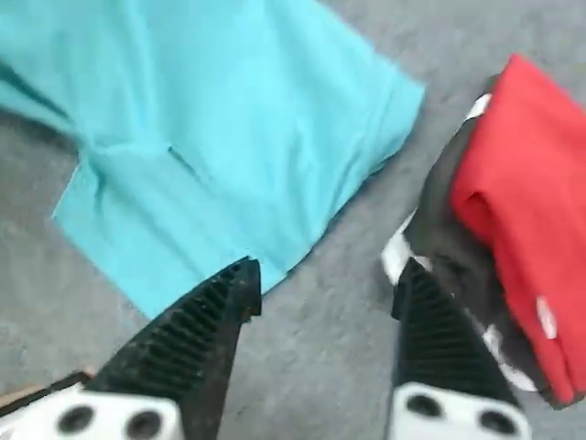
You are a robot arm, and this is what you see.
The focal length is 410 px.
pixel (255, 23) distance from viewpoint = 0.25 m.
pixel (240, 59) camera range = 0.25 m.
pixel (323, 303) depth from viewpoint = 0.27 m.
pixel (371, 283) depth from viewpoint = 0.27 m.
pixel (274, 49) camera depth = 0.25 m.
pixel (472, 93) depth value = 0.28 m.
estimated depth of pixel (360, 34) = 0.26 m.
